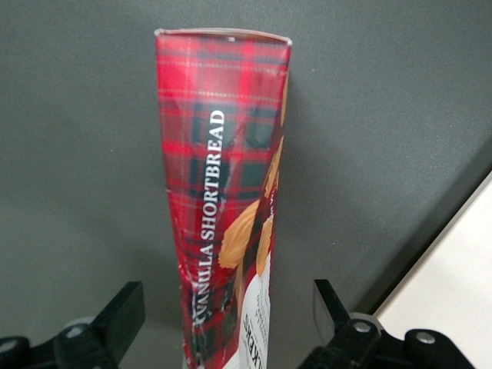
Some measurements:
Q1. Estimate the sideways and vertical offset of the tray at (453, 288) from the gripper's line of sight. (Unit: millimeters)
A1. 161 millimetres right, 28 millimetres down

Q2. What's the approach-axis offset to the tray at (453, 288) from the fingertips? (Unit: millimeters)
A2. Around 46 millimetres

Q3. How far the fingers are from the tartan box at (223, 193)? (Unit: millimeters)
A3. Around 87 millimetres

